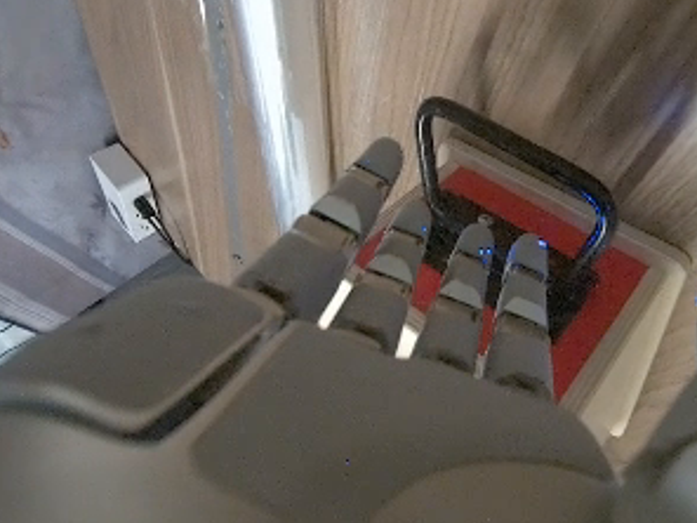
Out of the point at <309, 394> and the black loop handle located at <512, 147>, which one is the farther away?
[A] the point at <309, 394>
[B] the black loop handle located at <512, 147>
B
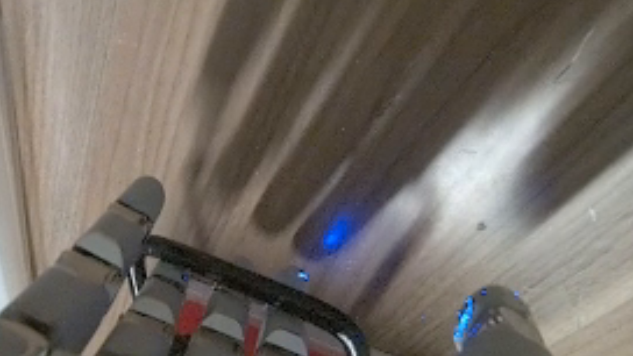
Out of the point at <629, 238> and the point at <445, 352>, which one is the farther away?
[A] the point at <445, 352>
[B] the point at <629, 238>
A
